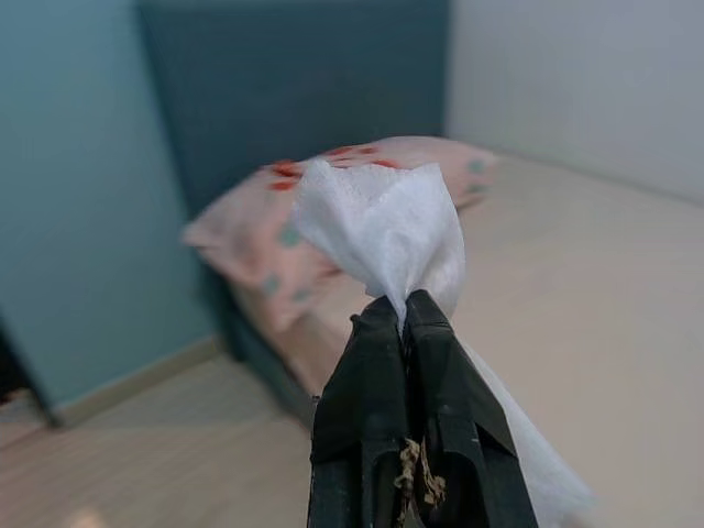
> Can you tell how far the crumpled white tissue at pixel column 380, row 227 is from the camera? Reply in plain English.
The estimated depth of the crumpled white tissue at pixel column 380, row 227 from the camera is 107 millimetres.
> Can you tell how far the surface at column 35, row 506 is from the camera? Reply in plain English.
The estimated depth of the surface at column 35, row 506 from the camera is 934 millimetres.
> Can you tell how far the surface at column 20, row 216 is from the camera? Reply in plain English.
The estimated depth of the surface at column 20, row 216 from the camera is 876 millimetres.
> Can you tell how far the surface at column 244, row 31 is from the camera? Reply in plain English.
The estimated depth of the surface at column 244, row 31 from the camera is 911 millimetres.
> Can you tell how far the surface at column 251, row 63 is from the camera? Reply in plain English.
The estimated depth of the surface at column 251, row 63 from the camera is 939 millimetres.
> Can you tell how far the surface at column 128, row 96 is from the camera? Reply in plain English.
The estimated depth of the surface at column 128, row 96 from the camera is 903 millimetres.
